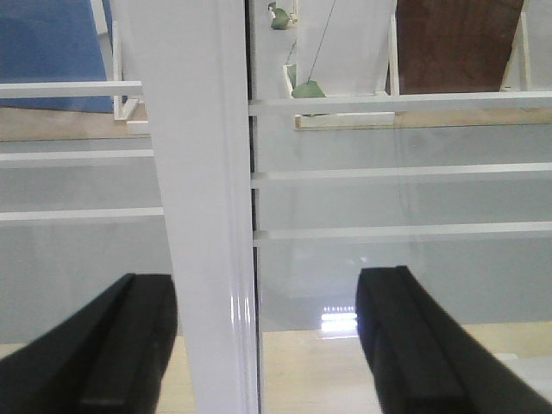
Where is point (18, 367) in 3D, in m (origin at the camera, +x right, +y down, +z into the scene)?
(-0.042, 0.031, 0.073)

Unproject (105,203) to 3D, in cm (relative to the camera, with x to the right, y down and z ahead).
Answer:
(-16.3, 1.7, 43.5)

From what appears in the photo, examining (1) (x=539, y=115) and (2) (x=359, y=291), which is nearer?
(2) (x=359, y=291)

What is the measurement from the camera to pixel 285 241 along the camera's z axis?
1.363 ft

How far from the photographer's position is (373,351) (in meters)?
0.097

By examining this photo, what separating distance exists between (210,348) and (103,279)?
0.144 metres

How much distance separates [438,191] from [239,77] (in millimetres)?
211

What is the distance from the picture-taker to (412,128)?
14.20 inches

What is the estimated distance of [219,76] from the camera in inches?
12.70

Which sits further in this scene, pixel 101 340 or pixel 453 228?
pixel 453 228

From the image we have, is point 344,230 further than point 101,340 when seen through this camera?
Yes

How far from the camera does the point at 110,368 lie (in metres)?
0.081

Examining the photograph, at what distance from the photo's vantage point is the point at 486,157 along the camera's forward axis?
1.241 ft

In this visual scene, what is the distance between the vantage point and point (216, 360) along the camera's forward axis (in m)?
0.490

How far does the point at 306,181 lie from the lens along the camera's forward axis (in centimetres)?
38.4

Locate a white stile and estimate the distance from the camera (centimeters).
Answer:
(203, 172), 36.4 centimeters

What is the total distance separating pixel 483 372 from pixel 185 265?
36.2 centimetres

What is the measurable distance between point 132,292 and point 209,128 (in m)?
0.252
